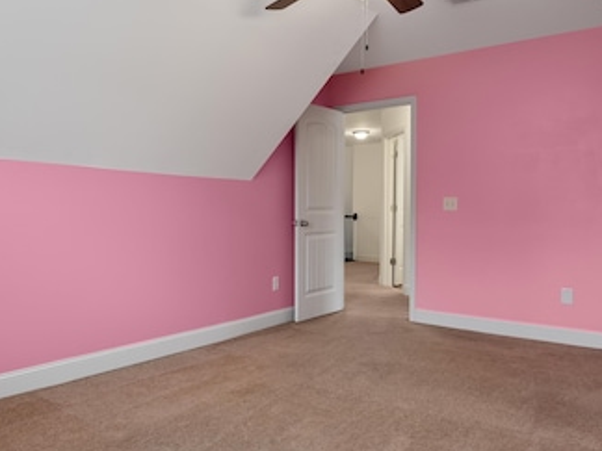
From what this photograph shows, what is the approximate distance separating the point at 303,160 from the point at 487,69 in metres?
1.73

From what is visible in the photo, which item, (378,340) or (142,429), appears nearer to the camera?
(142,429)

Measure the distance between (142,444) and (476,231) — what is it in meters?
3.32

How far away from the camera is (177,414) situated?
2.42 meters

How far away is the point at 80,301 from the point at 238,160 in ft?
5.41

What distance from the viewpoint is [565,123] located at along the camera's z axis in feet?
13.3

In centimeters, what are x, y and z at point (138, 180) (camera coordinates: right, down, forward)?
(-113, -31, 325)

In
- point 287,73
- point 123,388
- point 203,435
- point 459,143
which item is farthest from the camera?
point 459,143

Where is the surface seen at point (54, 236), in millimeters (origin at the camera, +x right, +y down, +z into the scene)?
(-1475, 65, 2763)

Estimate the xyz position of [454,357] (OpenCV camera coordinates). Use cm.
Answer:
(106, 93, 359)

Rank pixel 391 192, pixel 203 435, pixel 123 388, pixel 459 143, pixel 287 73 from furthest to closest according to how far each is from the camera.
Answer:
1. pixel 391 192
2. pixel 459 143
3. pixel 287 73
4. pixel 123 388
5. pixel 203 435

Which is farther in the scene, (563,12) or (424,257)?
(424,257)

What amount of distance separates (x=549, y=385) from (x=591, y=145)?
6.38 ft

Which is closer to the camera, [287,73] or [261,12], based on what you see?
[261,12]

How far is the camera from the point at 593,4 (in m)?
3.61

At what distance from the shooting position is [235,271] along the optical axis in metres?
4.03

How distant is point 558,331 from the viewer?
4071 millimetres

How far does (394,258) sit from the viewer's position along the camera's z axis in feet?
22.7

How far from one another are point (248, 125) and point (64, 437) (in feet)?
7.95

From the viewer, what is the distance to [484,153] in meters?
4.37

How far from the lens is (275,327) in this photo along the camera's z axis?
14.2ft

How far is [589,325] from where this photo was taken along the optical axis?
3.98m

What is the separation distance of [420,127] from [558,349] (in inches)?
84.6
